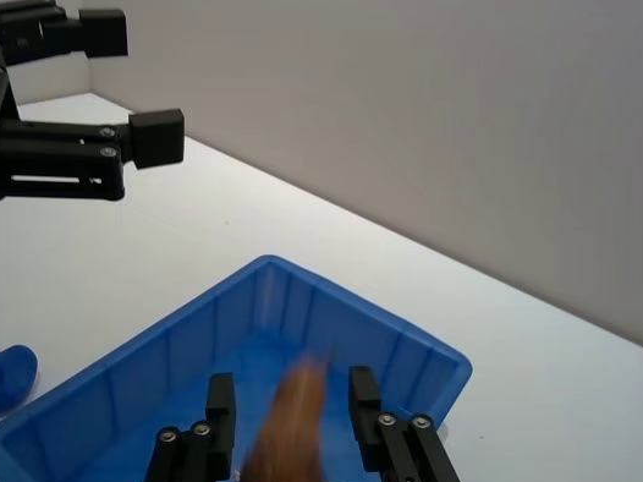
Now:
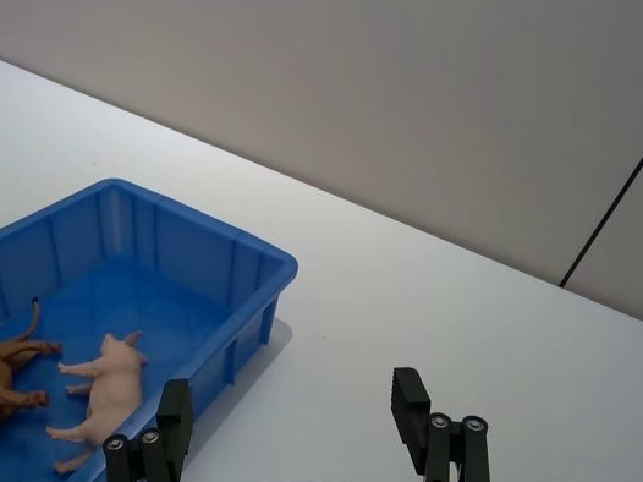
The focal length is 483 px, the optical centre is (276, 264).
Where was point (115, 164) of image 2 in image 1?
[245, 223]
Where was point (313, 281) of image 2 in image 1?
hidden
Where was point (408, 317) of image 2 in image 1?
[570, 419]
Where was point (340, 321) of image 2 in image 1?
[497, 418]
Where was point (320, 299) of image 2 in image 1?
[472, 390]
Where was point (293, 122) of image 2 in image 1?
[429, 190]
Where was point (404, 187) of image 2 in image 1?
[549, 265]
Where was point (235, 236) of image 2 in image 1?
[401, 328]
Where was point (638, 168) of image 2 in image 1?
out of view
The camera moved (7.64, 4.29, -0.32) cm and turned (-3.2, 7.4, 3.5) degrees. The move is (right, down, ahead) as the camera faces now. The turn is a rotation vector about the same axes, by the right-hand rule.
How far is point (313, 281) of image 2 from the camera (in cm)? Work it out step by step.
Match in image 1: hidden, so can't triangulate
Depth by eye ≈ 44.1 cm
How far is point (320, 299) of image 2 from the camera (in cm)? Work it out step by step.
Match in image 1: (472, 390)
Lens distortion: small
Corrected for the turn = (472, 390) rotated by (3.2, -7.4, -3.5) degrees = (407, 347)
Disparity in x = 407 - 320 = 87 px
Pixels from centre = 407 - 276 = 131 px
Depth = (focal length · move right - pixels from centre · move ahead) / disparity = (483 · 7.64 - 131 · (-0.32)) / 87 = (3690.12 - (-41.92)) / 87 = 3732.04 / 87 = 42.9 cm
